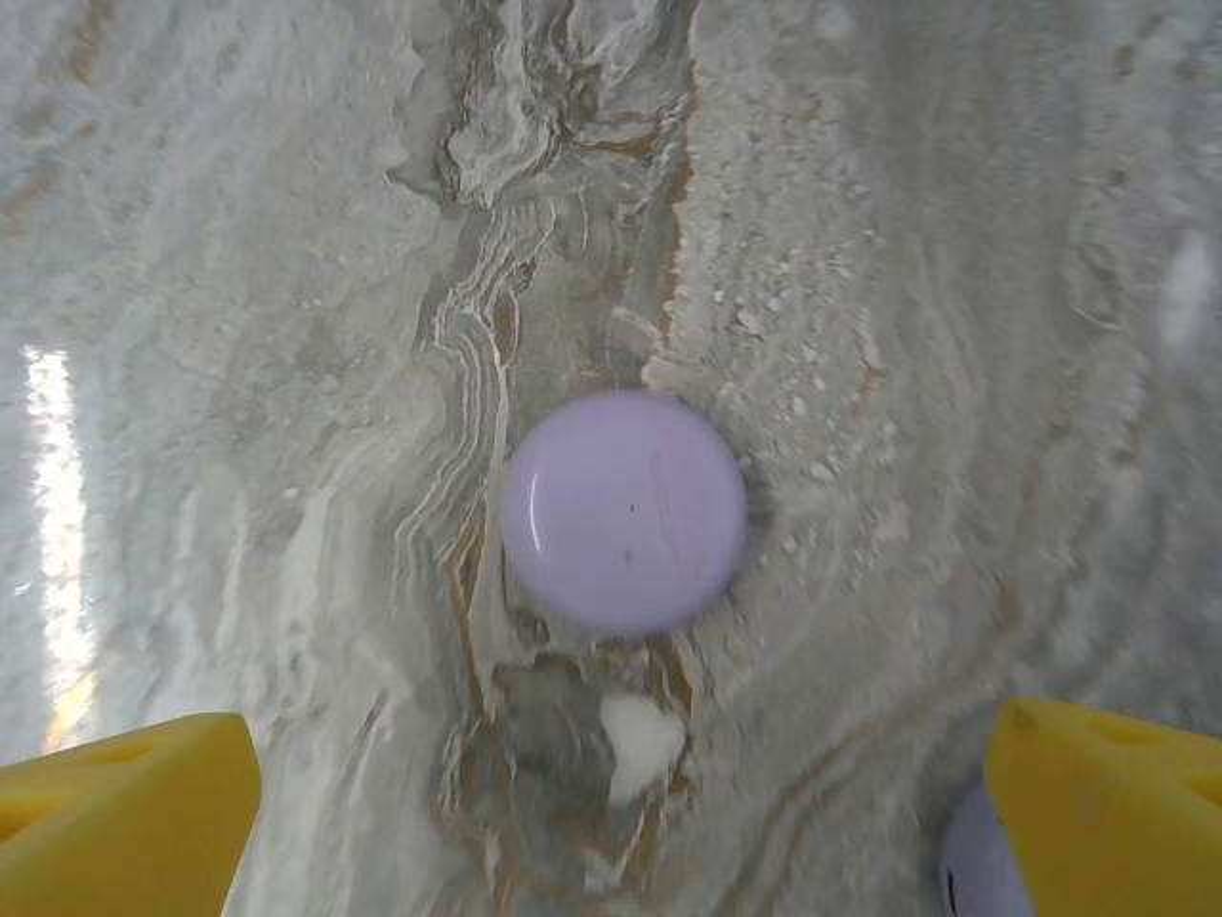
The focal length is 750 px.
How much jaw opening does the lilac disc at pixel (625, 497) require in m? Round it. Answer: Close to 0.05 meters.
